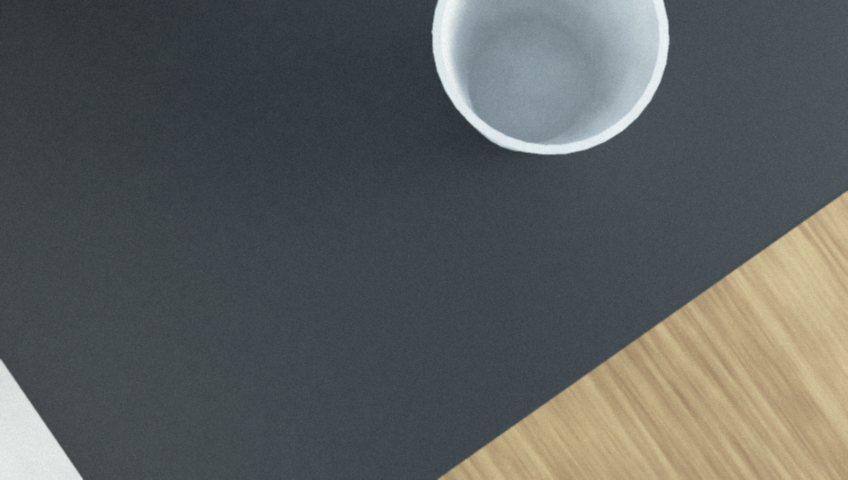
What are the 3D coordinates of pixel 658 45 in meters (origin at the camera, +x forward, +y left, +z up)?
(0.483, -0.080, 0.066)

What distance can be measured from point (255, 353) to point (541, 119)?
15.2cm

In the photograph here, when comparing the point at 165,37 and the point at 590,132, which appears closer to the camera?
the point at 590,132

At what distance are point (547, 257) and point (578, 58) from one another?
83 mm

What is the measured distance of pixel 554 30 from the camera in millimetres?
585

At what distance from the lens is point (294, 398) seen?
58.3 cm

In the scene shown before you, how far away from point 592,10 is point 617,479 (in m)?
0.78

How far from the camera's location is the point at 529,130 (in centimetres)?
58.3

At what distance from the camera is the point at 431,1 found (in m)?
0.59

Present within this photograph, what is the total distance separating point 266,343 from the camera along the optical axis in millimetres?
584

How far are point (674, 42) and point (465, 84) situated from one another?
0.299 feet

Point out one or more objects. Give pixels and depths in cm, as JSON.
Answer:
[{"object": "cup", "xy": [550, 67], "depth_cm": 58.4}]

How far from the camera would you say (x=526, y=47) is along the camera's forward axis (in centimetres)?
58.5

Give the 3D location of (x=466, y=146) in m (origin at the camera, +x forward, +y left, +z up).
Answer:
(0.587, -0.018, 0.039)

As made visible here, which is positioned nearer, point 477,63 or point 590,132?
point 590,132

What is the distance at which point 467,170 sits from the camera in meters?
0.59

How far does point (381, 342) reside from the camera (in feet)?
1.91

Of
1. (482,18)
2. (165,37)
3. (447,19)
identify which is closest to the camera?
(447,19)
